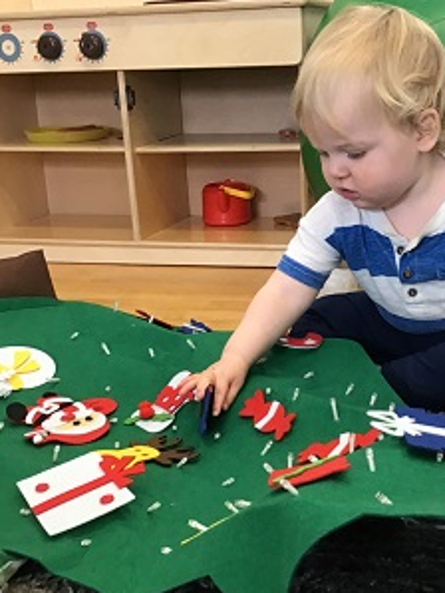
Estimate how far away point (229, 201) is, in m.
2.236
